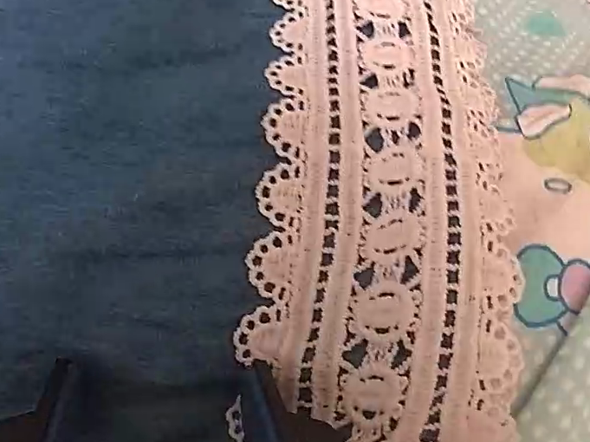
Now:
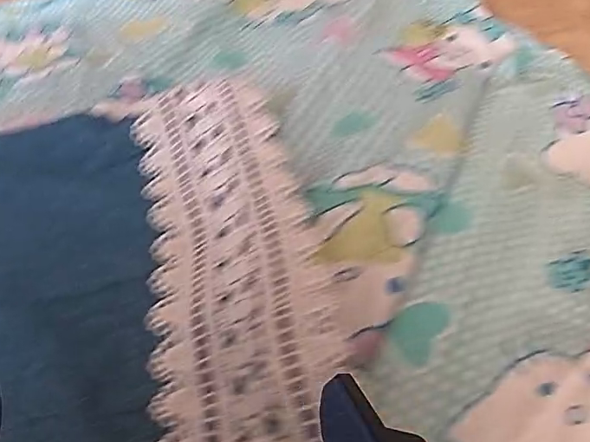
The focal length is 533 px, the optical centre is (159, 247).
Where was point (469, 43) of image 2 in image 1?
out of view
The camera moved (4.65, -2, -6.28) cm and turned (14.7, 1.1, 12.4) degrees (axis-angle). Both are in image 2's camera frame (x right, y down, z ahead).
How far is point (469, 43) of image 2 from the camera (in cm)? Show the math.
Same point in image 1: out of view, so can't triangulate
Depth by eye ≈ 31.0 cm
